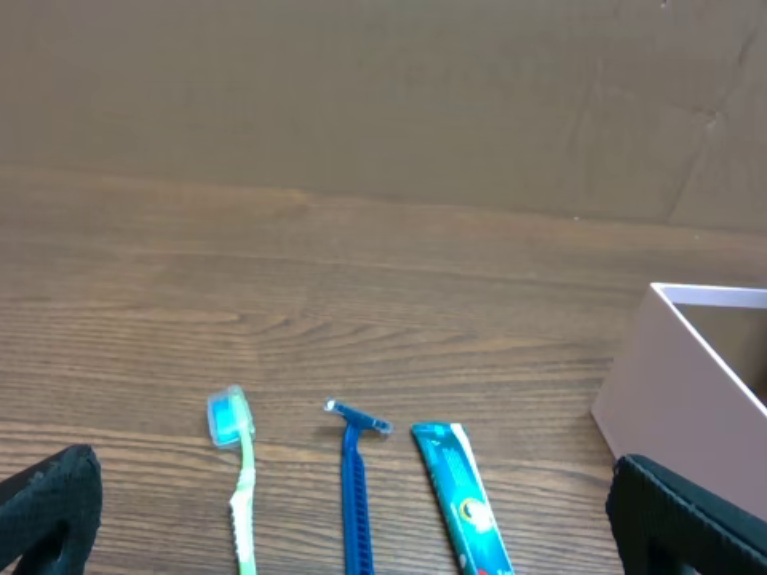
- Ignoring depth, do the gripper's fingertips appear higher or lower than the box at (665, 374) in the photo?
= lower
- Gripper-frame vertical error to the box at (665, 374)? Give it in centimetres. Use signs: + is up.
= -9.5
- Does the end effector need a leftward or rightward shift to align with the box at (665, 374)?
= right
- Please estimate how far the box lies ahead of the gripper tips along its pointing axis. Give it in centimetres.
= 16.4
